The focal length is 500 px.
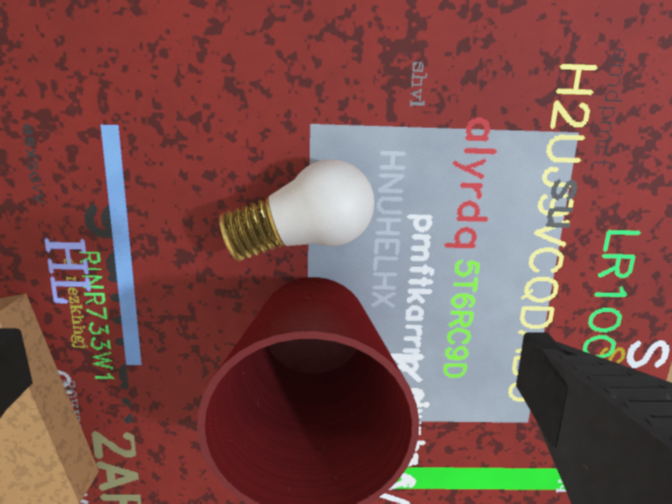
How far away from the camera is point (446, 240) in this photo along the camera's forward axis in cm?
27.2

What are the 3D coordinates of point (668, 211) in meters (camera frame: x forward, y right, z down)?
(0.270, 0.181, -0.022)

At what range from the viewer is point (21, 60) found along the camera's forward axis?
0.786 feet

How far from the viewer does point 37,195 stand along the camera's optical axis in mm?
259

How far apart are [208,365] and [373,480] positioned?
0.124 m

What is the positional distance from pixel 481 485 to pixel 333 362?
5.28 inches

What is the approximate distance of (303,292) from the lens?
0.795 feet

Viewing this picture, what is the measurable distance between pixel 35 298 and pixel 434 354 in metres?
0.228

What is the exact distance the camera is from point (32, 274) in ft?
0.894

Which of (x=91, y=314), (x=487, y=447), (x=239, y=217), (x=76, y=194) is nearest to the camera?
(x=239, y=217)

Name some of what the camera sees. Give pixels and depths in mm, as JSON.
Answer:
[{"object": "cup", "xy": [309, 404], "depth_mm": 268}, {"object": "bulb", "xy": [303, 212], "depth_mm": 227}]

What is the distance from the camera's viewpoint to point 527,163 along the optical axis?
261 millimetres

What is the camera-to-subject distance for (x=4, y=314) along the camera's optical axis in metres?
0.255

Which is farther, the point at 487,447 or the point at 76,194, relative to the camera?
the point at 487,447

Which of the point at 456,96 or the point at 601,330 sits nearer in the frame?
the point at 456,96

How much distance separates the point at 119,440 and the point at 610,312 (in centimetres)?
30.4

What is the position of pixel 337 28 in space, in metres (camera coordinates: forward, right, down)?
(0.239, 0.001, -0.107)

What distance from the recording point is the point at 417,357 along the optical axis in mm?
294
